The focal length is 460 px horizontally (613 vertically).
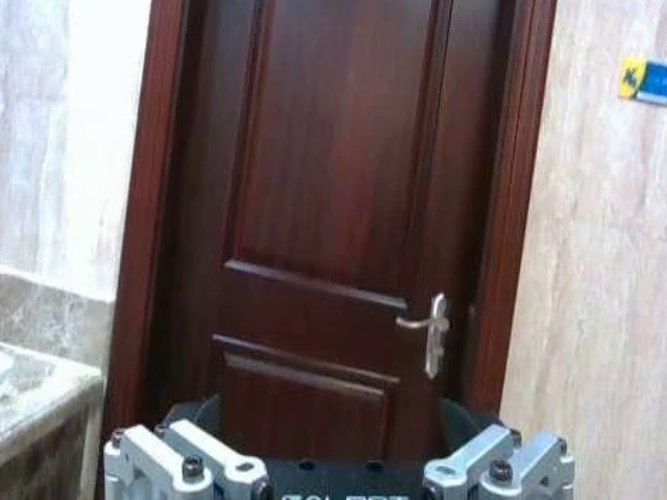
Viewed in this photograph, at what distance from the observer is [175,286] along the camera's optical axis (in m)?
1.04

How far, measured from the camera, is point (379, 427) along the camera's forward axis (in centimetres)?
107.6

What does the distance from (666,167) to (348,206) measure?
0.67 meters

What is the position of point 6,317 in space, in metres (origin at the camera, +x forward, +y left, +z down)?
(0.924, 0.691, 0.106)

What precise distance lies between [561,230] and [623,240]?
133mm

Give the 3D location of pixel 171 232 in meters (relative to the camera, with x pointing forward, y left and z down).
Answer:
(1.008, 0.363, -0.030)

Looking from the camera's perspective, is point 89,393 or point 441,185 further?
point 441,185

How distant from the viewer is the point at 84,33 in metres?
0.96

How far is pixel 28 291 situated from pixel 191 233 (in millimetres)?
348

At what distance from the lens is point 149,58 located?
945mm

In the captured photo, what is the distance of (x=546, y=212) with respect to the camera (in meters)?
0.99

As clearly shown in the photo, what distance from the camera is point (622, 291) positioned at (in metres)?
1.00

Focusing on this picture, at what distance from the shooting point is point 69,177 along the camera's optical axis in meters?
0.96

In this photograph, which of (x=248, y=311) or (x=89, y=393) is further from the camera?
(x=248, y=311)

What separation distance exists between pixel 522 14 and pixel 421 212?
1.212 feet

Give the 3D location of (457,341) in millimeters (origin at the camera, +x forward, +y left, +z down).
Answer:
(1052, -275, 153)

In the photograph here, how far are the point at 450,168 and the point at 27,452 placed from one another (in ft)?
3.06

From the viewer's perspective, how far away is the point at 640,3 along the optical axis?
1.00 metres

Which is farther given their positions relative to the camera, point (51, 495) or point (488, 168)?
point (488, 168)

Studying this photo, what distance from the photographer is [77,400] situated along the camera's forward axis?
2.751 feet

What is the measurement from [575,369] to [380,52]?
0.67 m
